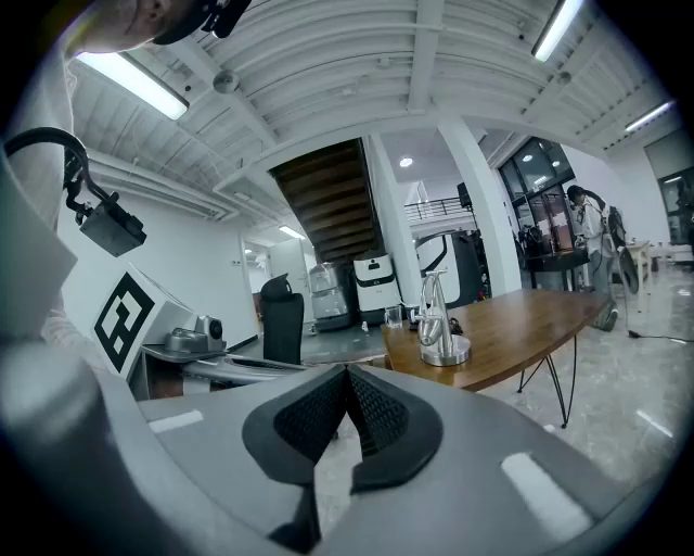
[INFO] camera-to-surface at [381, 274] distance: 215 centimetres
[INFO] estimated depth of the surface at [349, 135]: 145 centimetres
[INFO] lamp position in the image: [440, 327]
